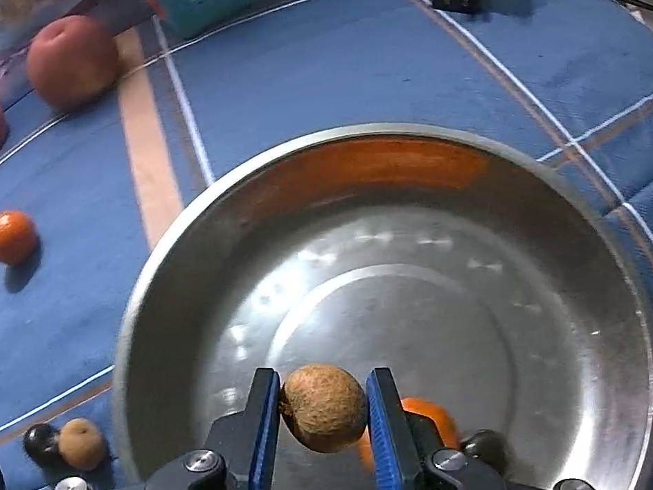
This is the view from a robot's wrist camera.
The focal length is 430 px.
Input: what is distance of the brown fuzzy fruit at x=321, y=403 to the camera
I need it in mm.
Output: 107
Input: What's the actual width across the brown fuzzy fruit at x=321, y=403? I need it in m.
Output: 0.02
